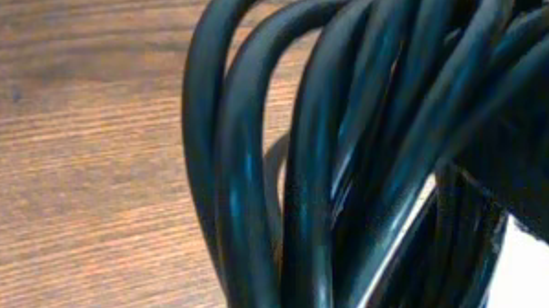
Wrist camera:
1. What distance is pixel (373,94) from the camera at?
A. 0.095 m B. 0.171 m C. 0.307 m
A
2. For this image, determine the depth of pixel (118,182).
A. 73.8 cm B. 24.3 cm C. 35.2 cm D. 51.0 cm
B
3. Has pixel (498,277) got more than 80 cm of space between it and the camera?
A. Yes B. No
B
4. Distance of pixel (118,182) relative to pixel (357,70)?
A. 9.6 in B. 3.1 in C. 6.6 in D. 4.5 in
C
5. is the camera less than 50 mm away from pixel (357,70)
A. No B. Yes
A
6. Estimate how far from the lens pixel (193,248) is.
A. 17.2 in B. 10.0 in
B
